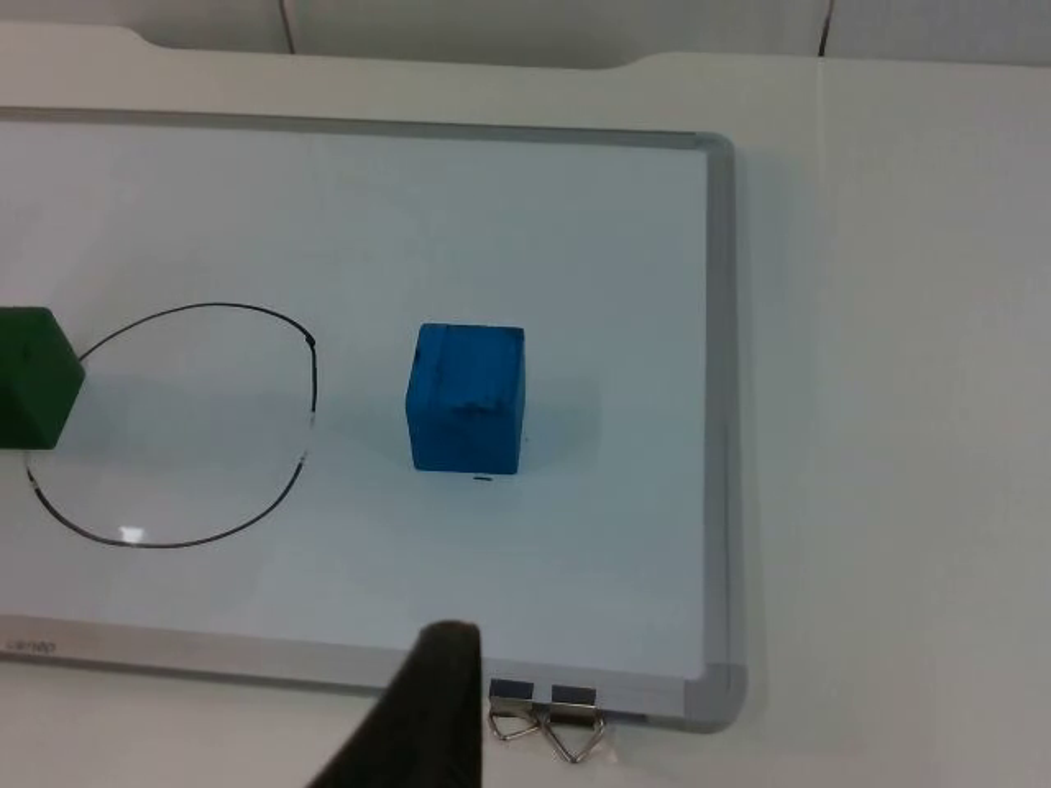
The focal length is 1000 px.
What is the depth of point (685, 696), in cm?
40.3
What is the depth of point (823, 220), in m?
0.597
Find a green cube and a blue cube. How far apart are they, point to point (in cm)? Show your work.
Green cube: pixel (33, 380), depth ≈ 48.0 cm
Blue cube: pixel (467, 398), depth ≈ 44.2 cm
Offset in the image plane ≈ 20.8 cm
Depth offset = 48.0 − 44.2 = 3.8 cm
Distance = √(offset in the image plane² + depth offset²) = √(20.8² + 3.8²) = 21.1 cm
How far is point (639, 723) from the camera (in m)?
0.401
